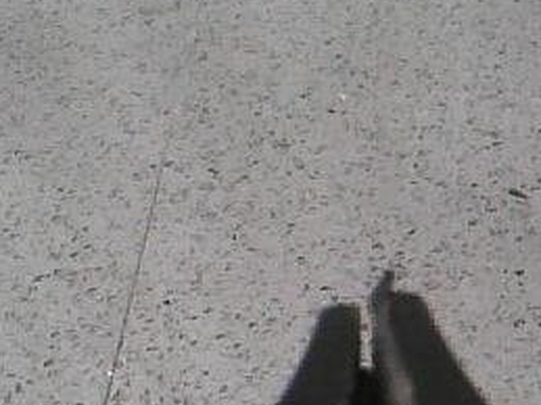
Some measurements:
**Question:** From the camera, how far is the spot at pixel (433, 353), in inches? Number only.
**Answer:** 3.9

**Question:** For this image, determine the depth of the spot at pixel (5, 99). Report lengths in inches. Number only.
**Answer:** 16.3

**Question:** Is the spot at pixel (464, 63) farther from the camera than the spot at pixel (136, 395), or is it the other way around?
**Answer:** spot at pixel (464, 63)

